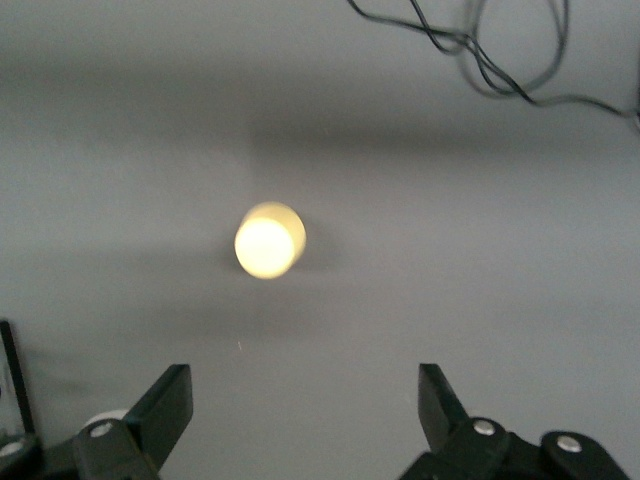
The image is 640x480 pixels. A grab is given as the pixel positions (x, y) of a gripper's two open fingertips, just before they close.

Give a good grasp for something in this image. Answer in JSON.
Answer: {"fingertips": [[235, 217], [302, 264]]}

